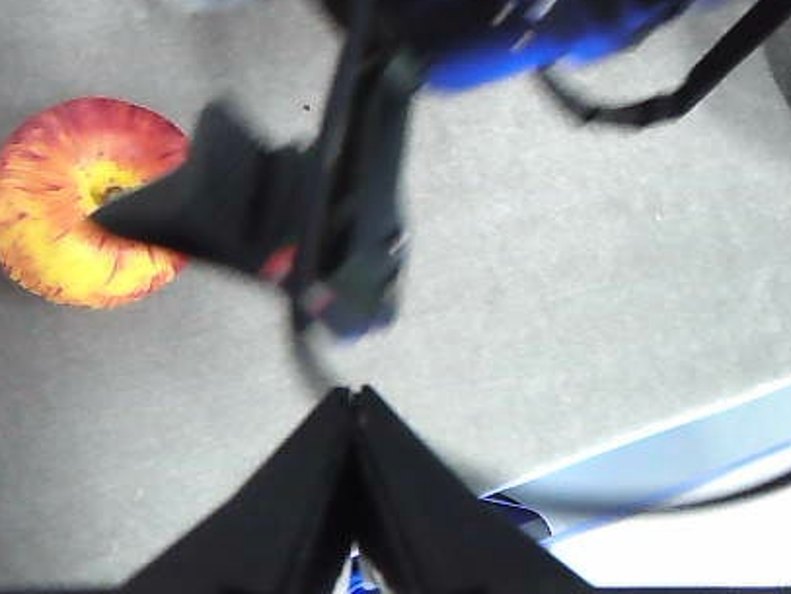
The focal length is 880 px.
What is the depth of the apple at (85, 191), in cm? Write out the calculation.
Physical size ≈ 7.1 cm
Edges: (84, 306), (87, 98)
Size in the image = √((87 − 84)² + (306 − 98)²) = 208 px
Distance = focal length × physical size / size in the image = 880 × 7.1 / 208 = 30.0 cm
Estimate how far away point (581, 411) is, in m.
0.399
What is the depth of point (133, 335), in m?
0.347
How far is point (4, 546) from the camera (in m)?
0.314
